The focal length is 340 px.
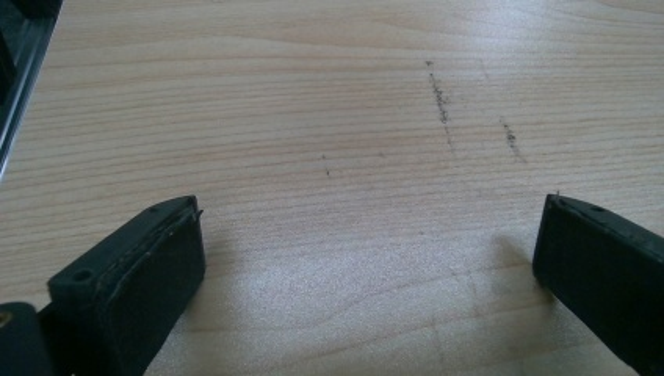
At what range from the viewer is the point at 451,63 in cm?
13.3

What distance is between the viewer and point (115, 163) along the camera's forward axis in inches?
4.52

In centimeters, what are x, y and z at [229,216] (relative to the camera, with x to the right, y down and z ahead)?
(-3.2, 0.9, 10.6)

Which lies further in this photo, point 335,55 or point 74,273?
point 335,55

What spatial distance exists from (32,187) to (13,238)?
0.058 ft

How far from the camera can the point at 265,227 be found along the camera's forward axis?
10.4 cm

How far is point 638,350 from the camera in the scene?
0.063 meters

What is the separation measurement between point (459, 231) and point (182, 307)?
0.078 meters

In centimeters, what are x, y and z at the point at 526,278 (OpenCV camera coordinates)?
(5.5, 2.6, 9.6)

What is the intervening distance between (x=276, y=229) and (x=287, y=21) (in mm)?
93

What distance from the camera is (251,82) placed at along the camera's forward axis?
130 mm

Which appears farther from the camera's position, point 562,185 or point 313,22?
point 313,22

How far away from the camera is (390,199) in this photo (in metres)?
0.107

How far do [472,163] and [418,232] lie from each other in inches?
1.23

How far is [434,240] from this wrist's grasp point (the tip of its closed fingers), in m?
0.026

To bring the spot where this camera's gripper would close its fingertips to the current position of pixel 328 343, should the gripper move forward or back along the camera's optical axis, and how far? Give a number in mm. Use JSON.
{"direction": "back", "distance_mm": 24}

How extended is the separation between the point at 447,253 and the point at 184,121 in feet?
0.327

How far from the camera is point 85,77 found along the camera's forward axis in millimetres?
132

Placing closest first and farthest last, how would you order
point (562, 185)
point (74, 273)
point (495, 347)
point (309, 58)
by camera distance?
point (74, 273) → point (495, 347) → point (562, 185) → point (309, 58)

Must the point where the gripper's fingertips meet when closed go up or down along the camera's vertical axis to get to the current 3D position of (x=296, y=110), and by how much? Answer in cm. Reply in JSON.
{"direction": "up", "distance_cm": 3.6}

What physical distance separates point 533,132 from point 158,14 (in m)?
0.159

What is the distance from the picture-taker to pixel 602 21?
0.467 ft

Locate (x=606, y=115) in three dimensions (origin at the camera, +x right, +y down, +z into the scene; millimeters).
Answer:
(98, -26, 120)

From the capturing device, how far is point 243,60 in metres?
0.135

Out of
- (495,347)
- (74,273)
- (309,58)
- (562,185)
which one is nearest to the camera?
(74,273)

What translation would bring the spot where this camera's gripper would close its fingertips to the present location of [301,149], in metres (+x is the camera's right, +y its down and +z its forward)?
(-0.020, -0.021, 0.003)

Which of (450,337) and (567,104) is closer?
(450,337)
